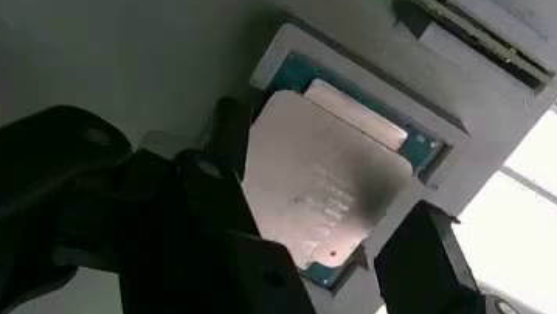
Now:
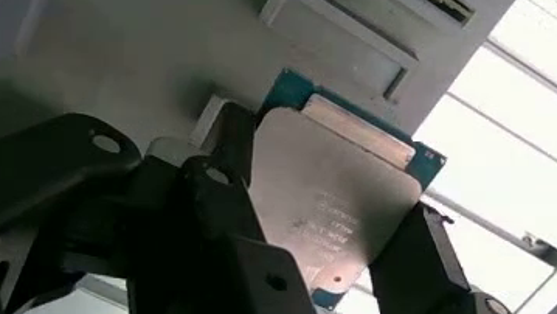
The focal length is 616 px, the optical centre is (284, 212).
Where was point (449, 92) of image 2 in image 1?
[502, 167]
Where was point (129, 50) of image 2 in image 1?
hidden
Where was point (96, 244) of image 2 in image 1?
on the gripper
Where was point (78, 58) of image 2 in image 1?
hidden
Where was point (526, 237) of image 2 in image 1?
out of view
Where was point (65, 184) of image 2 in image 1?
on the gripper
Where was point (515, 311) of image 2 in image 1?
out of view
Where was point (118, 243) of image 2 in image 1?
on the gripper
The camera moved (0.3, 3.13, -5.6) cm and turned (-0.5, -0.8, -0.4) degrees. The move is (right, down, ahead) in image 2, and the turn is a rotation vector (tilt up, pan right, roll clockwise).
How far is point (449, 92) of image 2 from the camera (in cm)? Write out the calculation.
In image 1: (502, 167)
Lens distortion: small
Corrected for the turn = (502, 167) rotated by (0.5, 0.8, 0.4) degrees = (512, 163)
Parallax in y = 163 - 92 = 71 px
Pixels from centre = 163 - 212 = -49 px
Depth = (focal length * move down - pixels from centre * move ahead) / parallax = (616 * 3.13 - (-49) * (-5.6)) / 71 = (1928.08 - 274.4) / 71 = 1653.68 / 71 = 23.3 cm
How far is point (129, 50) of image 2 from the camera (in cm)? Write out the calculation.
In image 1: hidden, so can't triangulate
Depth: about 22.2 cm
